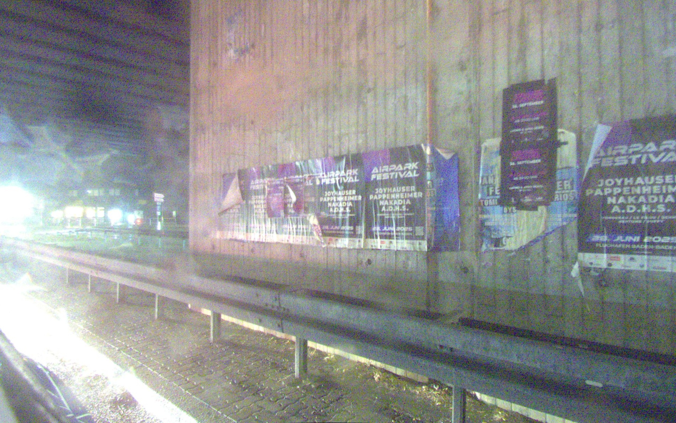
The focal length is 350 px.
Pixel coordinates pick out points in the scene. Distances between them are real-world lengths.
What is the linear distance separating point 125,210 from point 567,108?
63910mm

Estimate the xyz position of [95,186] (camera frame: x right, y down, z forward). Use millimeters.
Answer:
(-38844, -3847, 57637)

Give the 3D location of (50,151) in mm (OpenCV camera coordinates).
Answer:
(-15132, -3055, 18844)

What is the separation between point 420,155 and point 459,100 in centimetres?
48

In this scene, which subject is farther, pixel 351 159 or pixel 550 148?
pixel 351 159

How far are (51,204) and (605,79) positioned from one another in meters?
76.3

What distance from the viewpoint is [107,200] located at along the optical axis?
5706 centimetres

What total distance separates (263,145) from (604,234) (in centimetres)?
321

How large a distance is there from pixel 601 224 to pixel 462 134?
41.2 inches

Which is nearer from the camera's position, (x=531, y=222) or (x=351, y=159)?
(x=531, y=222)

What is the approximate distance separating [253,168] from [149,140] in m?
14.6

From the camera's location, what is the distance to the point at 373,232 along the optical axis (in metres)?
3.08

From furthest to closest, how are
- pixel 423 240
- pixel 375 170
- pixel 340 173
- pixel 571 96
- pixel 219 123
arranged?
pixel 219 123 > pixel 340 173 > pixel 375 170 > pixel 423 240 > pixel 571 96

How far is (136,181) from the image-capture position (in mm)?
57476

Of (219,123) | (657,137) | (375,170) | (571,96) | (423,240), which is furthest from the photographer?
(219,123)

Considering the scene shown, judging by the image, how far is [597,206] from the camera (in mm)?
2083

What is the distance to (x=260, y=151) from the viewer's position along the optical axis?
4084 millimetres

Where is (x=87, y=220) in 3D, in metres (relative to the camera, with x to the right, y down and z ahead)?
(-39.50, 1.61, 56.47)

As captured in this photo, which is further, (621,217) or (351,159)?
(351,159)

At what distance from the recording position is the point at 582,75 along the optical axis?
6.99 ft

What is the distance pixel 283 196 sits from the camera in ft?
12.4

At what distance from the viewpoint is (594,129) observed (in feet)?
6.91

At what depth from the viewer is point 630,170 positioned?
6.55ft
